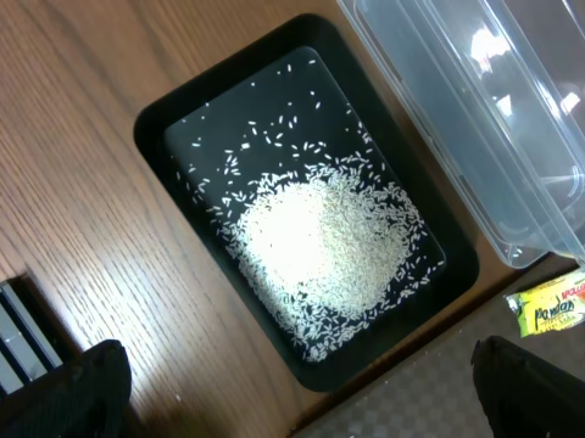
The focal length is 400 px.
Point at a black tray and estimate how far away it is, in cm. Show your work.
Location: (305, 40)
Opposite edges: (220, 63), (403, 338)
Span in pixels = sqrt((403 - 220)^2 + (338 - 63)^2) = 330 px
Physical span: about 28.9 cm
Distance = focal length * physical span / span in pixels = 400 * 28.9 / 330 = 35.0 cm
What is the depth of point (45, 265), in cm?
32.4
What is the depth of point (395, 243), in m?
0.366
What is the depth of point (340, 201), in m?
0.358
